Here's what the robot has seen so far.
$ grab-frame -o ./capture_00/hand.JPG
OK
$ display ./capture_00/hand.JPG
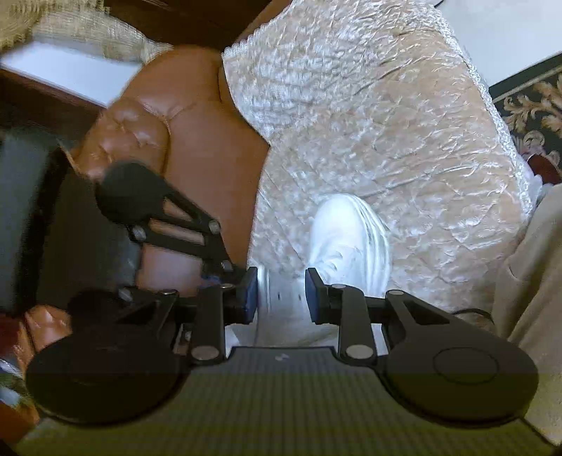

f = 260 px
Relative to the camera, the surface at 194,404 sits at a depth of 4.0cm.
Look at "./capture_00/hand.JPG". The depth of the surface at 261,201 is 62.4cm.
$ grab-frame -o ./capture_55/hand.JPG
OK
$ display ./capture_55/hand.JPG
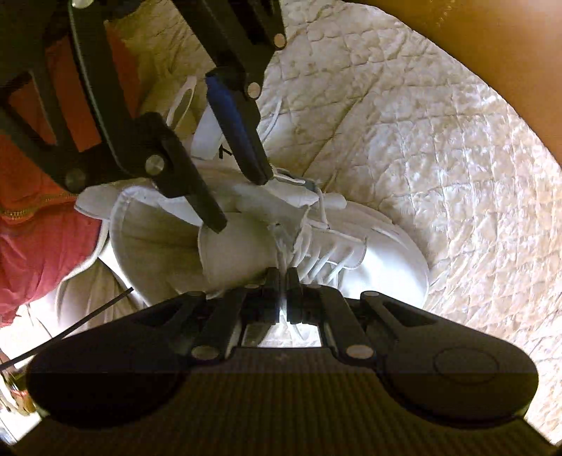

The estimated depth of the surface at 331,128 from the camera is 28.0cm.
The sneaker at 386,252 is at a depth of 24.7cm.
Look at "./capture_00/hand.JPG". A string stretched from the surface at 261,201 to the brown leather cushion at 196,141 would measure 25.5cm.
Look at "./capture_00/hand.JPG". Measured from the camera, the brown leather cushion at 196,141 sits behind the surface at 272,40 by 11.9cm.
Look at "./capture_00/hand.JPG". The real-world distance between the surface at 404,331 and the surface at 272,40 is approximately 69.0cm.
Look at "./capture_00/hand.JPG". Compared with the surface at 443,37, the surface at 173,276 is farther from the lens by 21.3cm.
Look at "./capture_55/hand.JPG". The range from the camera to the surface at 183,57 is 28.2cm.
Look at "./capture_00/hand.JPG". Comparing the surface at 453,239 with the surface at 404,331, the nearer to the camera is the surface at 404,331.
